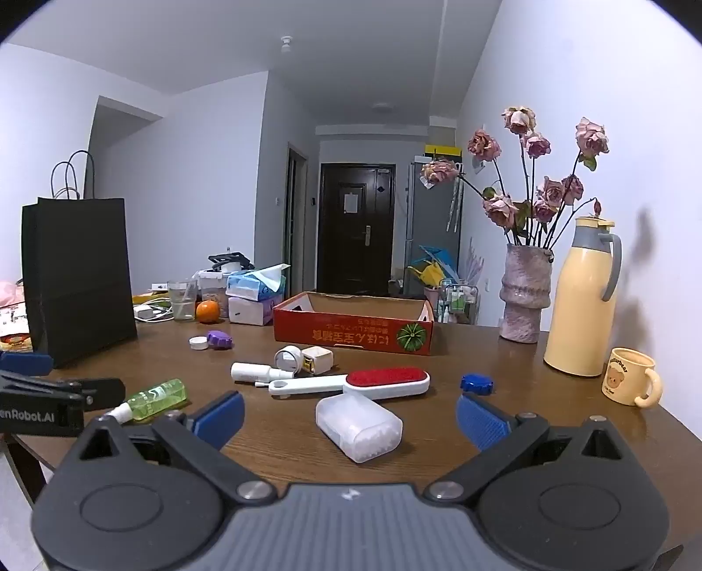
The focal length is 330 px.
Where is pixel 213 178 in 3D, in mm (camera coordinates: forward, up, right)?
(2856, 1389, -1392)

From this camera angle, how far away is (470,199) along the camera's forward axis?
2.657 metres

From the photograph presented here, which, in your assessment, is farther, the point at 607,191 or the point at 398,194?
the point at 398,194

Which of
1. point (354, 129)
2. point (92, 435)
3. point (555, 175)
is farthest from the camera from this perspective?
point (354, 129)

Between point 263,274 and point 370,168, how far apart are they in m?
4.473

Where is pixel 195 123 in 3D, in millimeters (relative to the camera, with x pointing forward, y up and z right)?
(2742, 2060, -1661)

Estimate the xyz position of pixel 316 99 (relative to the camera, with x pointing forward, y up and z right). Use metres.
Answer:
(3.425, 2.720, -0.443)

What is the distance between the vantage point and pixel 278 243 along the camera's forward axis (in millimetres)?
3641

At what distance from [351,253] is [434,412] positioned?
4.755 meters

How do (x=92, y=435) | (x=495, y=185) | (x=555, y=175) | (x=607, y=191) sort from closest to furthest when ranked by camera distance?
(x=92, y=435)
(x=607, y=191)
(x=555, y=175)
(x=495, y=185)

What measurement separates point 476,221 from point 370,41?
1829mm

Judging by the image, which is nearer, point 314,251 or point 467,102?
point 467,102

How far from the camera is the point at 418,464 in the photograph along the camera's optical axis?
0.315m

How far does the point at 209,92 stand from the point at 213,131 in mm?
534

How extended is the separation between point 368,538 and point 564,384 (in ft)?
1.967

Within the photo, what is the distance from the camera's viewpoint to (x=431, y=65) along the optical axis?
2.369 meters

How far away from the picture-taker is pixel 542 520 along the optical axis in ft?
0.138

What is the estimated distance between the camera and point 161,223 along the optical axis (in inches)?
119.20

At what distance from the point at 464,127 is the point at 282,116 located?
1995 millimetres

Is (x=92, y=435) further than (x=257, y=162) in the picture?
No

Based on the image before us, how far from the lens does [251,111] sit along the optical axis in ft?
8.731

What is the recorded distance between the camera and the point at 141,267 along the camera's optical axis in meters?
3.174

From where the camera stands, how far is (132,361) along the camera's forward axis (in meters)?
0.517
